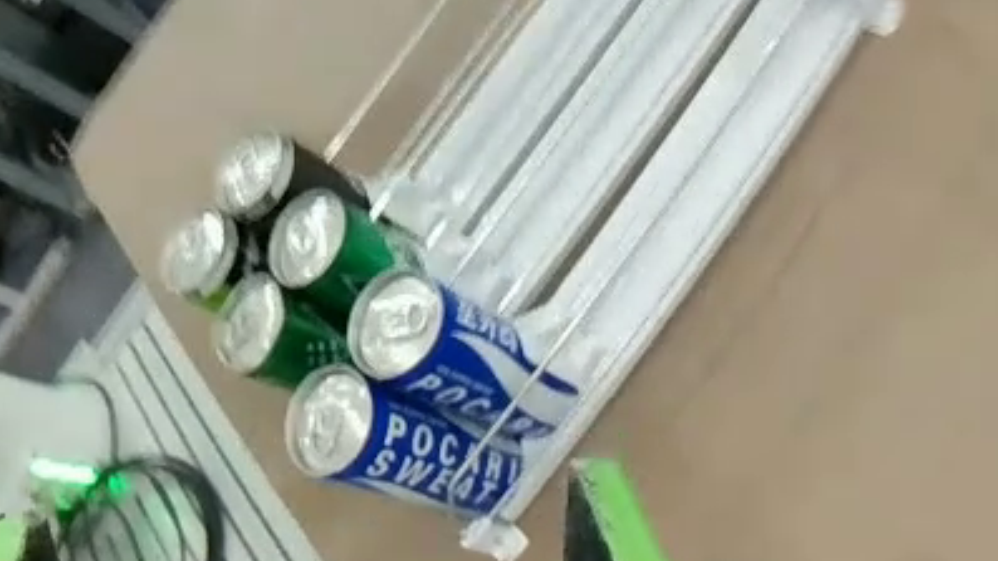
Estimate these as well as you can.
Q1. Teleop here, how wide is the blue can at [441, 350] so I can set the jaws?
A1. The real-world width of the blue can at [441, 350] is close to 0.053 metres.

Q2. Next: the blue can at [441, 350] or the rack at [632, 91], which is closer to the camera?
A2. Of the blue can at [441, 350] and the rack at [632, 91], the shallower in depth is the blue can.

